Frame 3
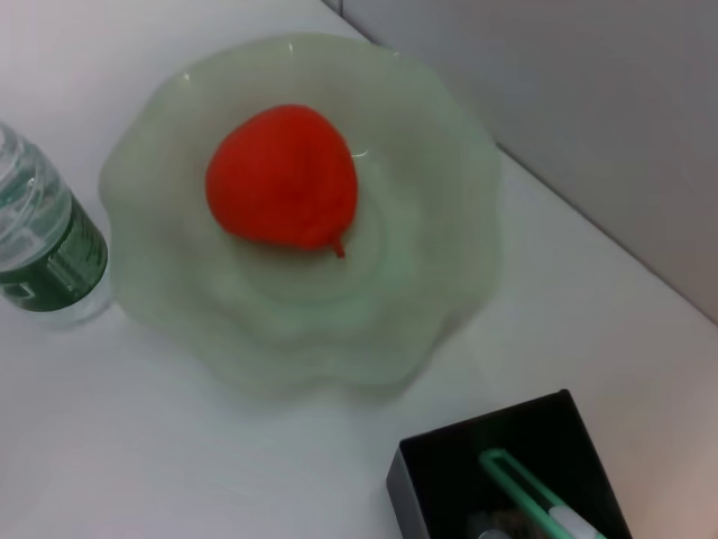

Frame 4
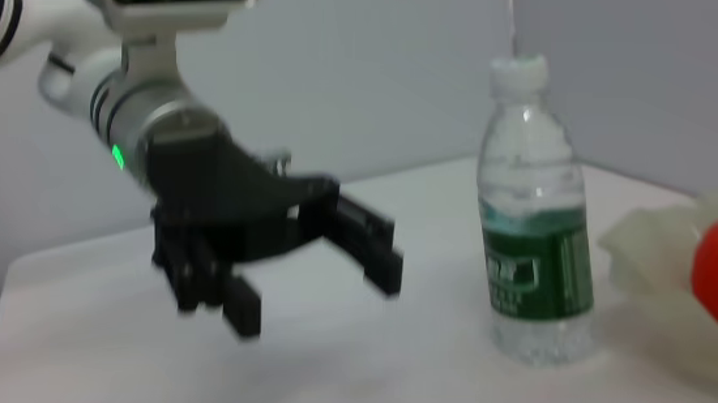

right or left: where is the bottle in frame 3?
left
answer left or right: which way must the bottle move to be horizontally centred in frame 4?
left
